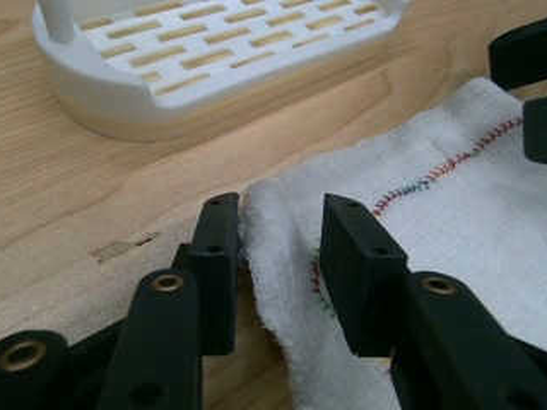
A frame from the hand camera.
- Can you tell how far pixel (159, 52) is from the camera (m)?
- 0.135 m
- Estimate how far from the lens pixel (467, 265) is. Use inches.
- 4.1 in
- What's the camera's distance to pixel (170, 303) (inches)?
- 2.4 in
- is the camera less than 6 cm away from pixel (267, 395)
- No
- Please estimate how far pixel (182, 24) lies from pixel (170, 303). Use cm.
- 12.5 cm
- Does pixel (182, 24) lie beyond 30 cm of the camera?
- No
